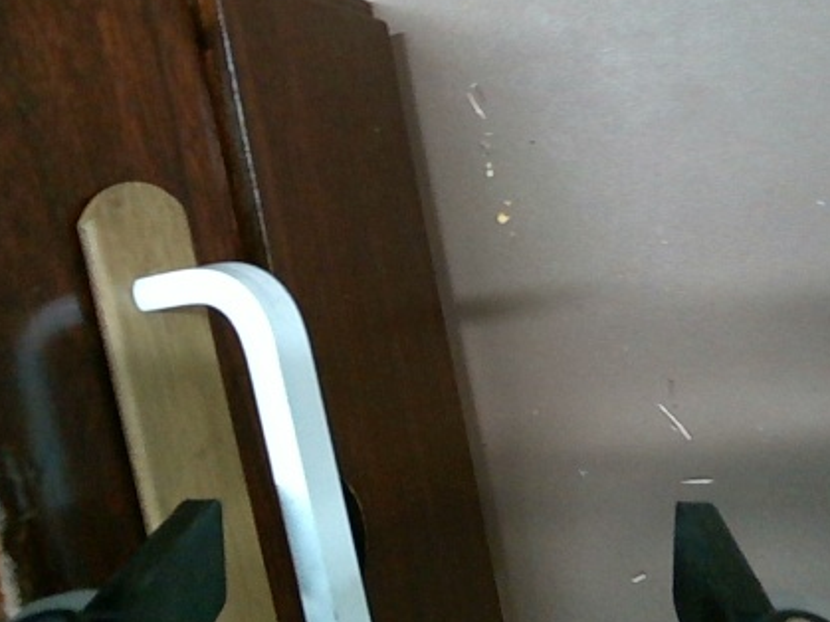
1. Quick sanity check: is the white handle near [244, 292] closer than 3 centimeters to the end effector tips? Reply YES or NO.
NO
